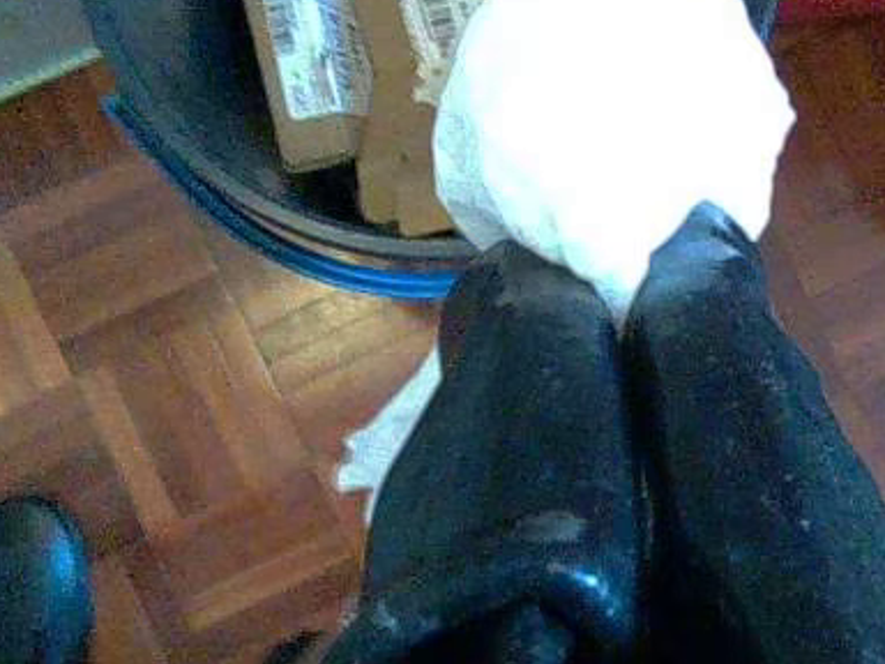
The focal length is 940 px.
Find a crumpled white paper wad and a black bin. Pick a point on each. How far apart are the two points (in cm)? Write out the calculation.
Crumpled white paper wad: pixel (611, 104), depth ≈ 8.1 cm
Black bin: pixel (187, 174), depth ≈ 42.5 cm
Difference across the image ≈ 18.7 cm
Depth difference = 42.5 - 8.1 = 34.4 cm
Total distance = sqrt(difference across the image^2 + depth difference^2) = sqrt(18.7^2 + 34.4^2) = 39.2 cm
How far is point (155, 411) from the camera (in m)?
0.67
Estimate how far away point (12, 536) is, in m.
0.65
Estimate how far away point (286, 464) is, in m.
0.67
